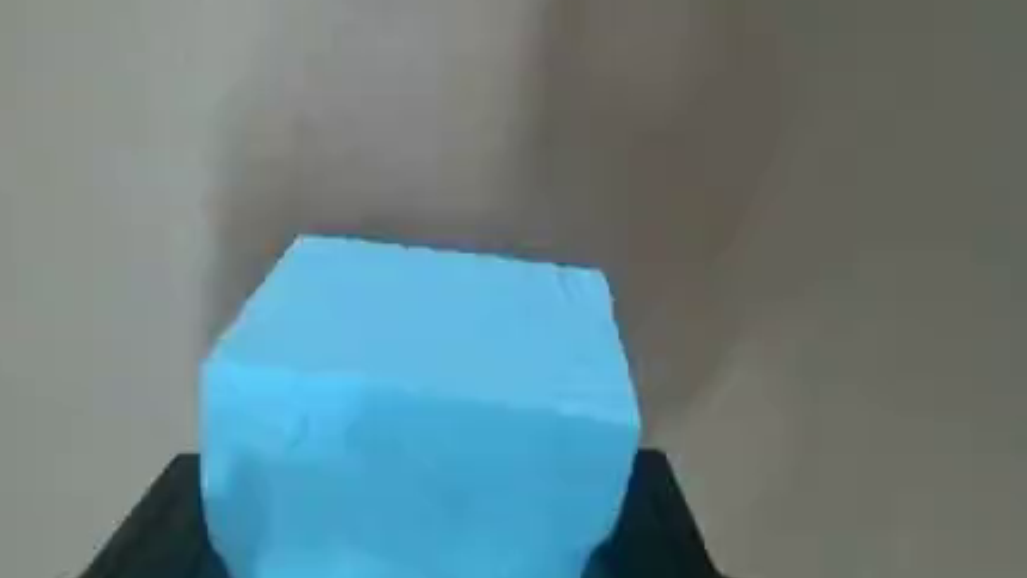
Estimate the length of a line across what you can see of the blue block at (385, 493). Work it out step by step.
Physical span: about 5.3 cm
Endpoints: (204, 469), (609, 523)
Span in the image = sqrt((609 - 204)^2 + (523 - 469)^2) = 409 px
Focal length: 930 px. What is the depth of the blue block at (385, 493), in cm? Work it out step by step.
Distance from the camera = focal length * physical span / span in the image = 930 * 5.3 / 409 = 12.1 cm
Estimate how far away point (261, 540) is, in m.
0.122
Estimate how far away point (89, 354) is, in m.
0.187
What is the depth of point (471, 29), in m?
0.168
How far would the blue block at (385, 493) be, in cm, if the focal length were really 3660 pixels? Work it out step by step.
Distance from the camera = focal length * physical span / span in the image = 3660 * 5.3 / 409 = 47.4 cm
